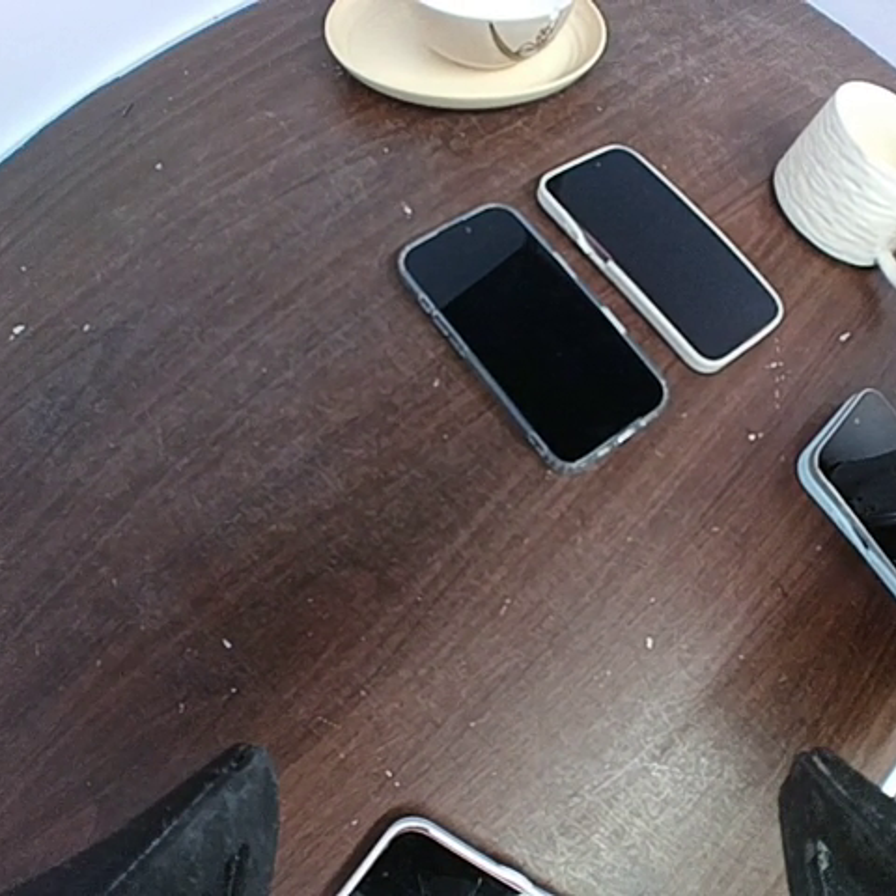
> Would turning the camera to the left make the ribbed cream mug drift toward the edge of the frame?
Yes
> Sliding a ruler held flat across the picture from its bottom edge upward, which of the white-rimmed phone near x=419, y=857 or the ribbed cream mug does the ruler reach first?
The white-rimmed phone
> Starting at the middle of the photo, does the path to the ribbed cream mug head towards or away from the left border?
Away from
